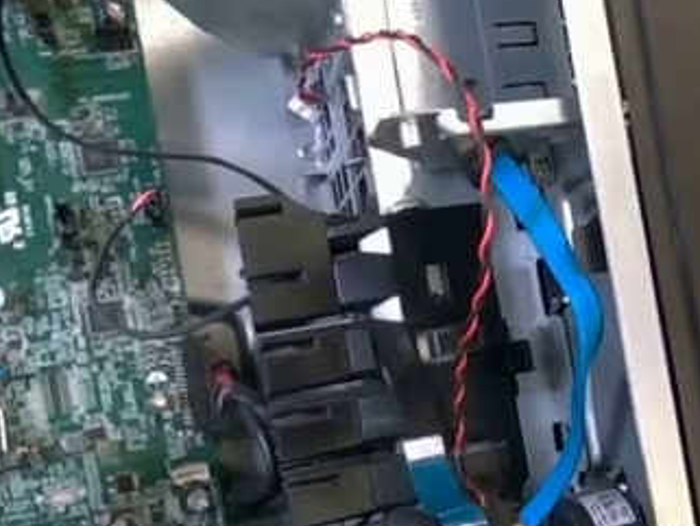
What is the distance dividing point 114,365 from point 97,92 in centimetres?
10.2

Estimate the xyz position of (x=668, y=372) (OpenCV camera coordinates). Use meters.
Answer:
(0.075, 0.025, 0.196)

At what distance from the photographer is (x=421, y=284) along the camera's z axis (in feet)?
0.853

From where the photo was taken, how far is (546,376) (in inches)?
10.19

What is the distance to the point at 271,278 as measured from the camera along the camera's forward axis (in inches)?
10.48

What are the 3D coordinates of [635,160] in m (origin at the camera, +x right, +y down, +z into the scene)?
(0.068, -0.024, 0.203)

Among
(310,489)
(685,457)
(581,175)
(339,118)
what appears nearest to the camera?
(685,457)

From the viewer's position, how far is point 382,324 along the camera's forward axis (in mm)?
260

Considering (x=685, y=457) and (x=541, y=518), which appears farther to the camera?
(x=541, y=518)

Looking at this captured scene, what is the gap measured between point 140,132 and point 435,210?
0.133m

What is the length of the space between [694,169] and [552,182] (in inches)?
1.96

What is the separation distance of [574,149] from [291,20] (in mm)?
107

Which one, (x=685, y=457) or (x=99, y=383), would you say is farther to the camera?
(x=99, y=383)

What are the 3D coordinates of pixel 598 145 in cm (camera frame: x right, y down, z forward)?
(5.8, -2.8, 20.2)

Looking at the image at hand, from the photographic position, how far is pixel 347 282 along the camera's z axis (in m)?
0.263

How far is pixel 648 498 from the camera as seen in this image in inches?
7.55

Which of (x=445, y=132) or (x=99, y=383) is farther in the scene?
(x=99, y=383)

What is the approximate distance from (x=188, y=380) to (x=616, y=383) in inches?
6.60

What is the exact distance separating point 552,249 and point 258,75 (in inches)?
7.45

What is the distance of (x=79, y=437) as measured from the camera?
31.8cm

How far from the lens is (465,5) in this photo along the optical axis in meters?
0.277

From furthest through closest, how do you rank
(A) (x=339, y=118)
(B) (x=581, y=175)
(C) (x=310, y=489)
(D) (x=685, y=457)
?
(A) (x=339, y=118) > (C) (x=310, y=489) > (B) (x=581, y=175) > (D) (x=685, y=457)

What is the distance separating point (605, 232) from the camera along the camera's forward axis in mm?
199
